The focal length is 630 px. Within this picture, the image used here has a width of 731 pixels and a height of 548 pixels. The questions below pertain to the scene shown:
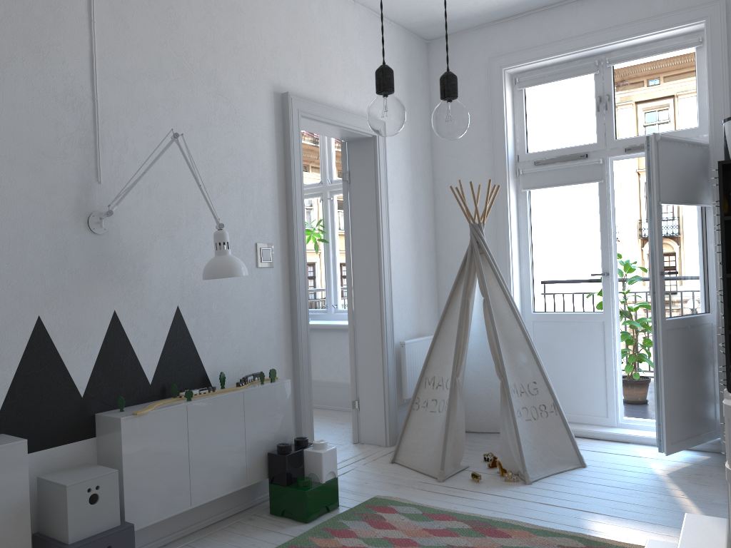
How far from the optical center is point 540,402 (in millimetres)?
3675

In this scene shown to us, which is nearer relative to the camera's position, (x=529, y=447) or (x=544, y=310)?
(x=529, y=447)

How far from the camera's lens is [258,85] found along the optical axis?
11.0ft

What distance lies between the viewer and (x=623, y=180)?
82.9ft

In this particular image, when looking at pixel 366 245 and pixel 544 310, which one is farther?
pixel 544 310

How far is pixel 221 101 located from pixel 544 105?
2.41 meters

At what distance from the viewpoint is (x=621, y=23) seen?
157 inches

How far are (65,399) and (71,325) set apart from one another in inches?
11.3

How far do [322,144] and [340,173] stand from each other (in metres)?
0.33

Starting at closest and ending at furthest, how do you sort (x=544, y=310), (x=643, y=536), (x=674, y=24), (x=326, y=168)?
(x=643, y=536) < (x=674, y=24) < (x=544, y=310) < (x=326, y=168)

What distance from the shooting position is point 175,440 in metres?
2.66

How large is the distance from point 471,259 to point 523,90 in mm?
1471

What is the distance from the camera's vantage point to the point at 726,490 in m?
3.14

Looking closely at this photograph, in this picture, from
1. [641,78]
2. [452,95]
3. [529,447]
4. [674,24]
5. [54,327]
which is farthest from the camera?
[641,78]

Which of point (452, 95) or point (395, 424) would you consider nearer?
point (452, 95)

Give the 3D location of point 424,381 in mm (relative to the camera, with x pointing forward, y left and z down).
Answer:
(3890, -362, 628)

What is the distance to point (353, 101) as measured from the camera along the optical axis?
4050 mm

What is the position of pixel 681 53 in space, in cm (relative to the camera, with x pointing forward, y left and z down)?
(396, -198, -141)

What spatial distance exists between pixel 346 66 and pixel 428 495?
8.57 feet

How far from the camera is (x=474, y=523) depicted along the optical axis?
9.31 feet

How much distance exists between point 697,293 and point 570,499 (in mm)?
1549

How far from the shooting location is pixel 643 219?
81.7 ft

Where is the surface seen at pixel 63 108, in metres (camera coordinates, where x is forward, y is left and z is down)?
(2.49, 1.19, -0.67)
